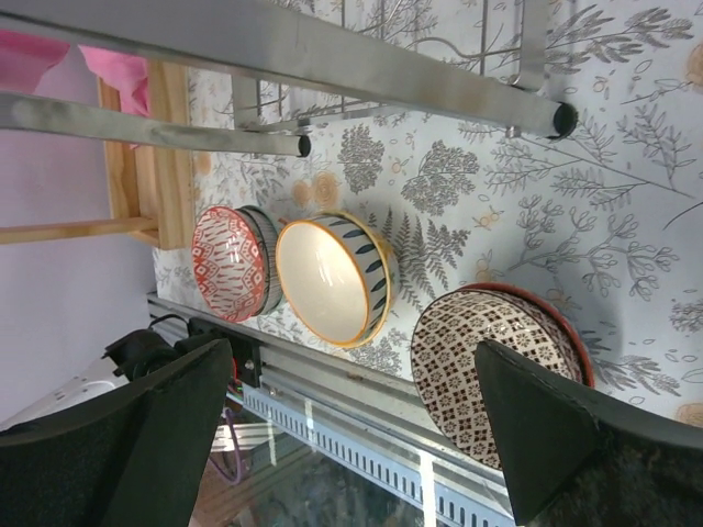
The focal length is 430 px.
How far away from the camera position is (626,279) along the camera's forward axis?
0.266 metres

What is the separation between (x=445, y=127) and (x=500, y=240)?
0.099 meters

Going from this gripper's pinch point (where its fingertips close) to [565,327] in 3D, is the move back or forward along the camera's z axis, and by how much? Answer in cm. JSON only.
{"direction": "forward", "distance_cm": 9.2}

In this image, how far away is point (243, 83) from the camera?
411 millimetres

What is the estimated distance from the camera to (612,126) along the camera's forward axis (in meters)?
0.259

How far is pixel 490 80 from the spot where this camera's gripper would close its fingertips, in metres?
0.138

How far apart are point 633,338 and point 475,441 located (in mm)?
121

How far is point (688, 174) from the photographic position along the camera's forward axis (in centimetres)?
23.7

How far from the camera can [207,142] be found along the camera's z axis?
371mm

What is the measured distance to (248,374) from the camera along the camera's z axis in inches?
23.99

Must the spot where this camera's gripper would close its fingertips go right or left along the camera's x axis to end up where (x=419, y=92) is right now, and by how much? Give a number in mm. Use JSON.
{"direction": "right", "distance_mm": 26}

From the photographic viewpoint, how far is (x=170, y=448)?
0.327 ft

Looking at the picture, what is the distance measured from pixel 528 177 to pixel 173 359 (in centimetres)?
27.1

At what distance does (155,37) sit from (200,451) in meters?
0.107

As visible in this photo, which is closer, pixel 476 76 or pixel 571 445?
pixel 571 445

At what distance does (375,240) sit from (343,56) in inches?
8.06

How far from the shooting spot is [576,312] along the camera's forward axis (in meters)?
0.291

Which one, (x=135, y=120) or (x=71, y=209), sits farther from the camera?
(x=71, y=209)

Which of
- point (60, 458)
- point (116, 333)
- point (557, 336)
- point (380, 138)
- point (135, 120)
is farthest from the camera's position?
point (116, 333)

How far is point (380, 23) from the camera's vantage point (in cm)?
36.6

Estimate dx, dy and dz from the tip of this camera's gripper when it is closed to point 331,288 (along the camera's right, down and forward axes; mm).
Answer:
(-22, 0, 249)

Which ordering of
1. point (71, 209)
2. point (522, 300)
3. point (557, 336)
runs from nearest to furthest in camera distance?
point (557, 336)
point (522, 300)
point (71, 209)

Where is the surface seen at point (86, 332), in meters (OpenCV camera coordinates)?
(-0.504, 0.119, 0.797)

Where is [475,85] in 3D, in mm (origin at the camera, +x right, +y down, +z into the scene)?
(55, -84, 196)

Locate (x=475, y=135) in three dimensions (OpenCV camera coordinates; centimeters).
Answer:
(9.0, -10.0, 32.2)

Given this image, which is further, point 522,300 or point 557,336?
point 522,300

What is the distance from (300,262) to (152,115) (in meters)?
0.368
